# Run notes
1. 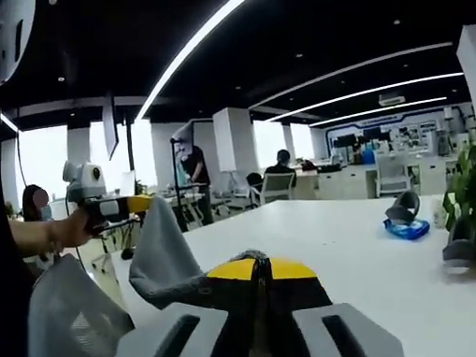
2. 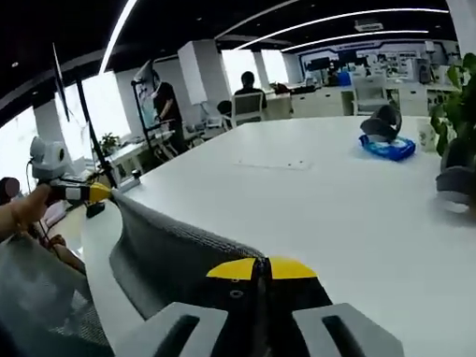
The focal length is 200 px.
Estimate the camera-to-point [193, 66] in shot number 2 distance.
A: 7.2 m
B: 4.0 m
B
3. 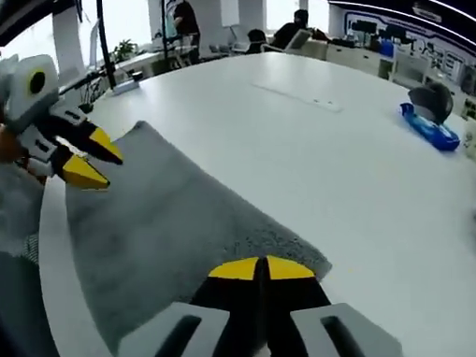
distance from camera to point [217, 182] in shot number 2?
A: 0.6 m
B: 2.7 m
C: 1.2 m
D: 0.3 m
A
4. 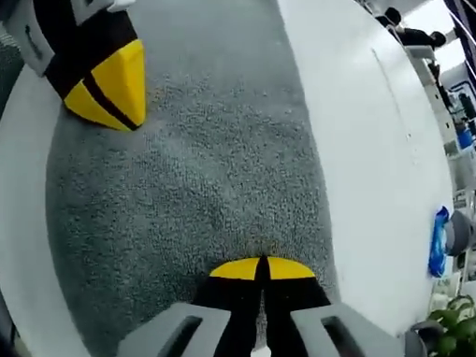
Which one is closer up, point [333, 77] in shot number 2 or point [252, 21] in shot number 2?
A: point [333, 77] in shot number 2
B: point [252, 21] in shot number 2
A
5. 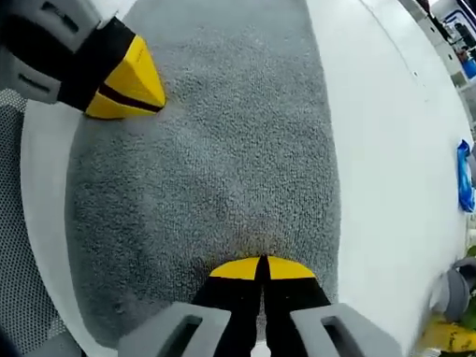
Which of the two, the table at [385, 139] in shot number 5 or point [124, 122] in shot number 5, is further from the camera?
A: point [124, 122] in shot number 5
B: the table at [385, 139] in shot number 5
B
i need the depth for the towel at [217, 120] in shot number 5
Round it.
0.1 m
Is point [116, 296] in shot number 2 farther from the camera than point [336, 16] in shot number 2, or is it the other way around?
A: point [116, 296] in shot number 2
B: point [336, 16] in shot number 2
B
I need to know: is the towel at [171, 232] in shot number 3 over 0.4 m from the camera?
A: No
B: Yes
A
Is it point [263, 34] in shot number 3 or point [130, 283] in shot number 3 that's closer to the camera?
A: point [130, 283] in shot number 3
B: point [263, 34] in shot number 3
A
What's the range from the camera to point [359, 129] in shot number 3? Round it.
0.3 m
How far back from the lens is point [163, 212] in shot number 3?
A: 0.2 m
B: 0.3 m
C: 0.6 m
A
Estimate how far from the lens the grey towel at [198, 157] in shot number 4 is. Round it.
0.1 m
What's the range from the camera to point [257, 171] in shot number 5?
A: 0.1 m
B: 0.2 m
A
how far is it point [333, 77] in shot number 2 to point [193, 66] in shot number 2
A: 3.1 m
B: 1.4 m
A
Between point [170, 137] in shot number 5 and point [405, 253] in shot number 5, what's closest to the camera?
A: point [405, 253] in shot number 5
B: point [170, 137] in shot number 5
B
